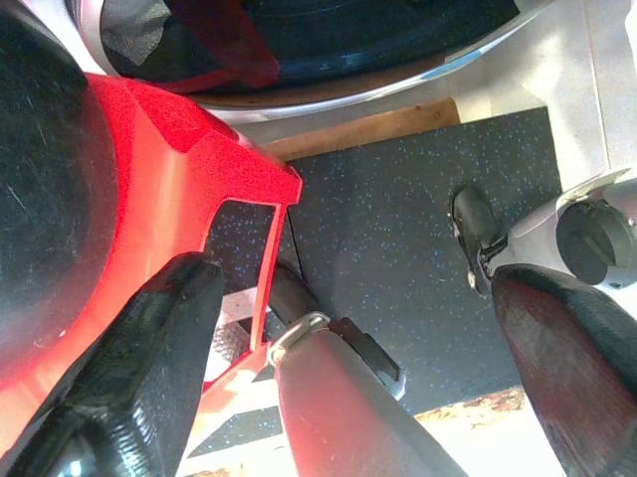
| the point at column 179, row 449 distance from lens | 72mm |
| dist the red basket at column 168, row 189 to the point at column 546, row 321 | 205mm |
| lens-to-red basket at column 168, row 189 distance | 229mm |
| camera range to the point at column 502, row 380 | 722mm |
| 3D dist the point at column 581, row 236 to the point at column 502, row 380 | 488mm |
| camera depth of the point at column 461, row 218 | 669mm |
| the point at column 546, row 321 distance to camera | 78mm |
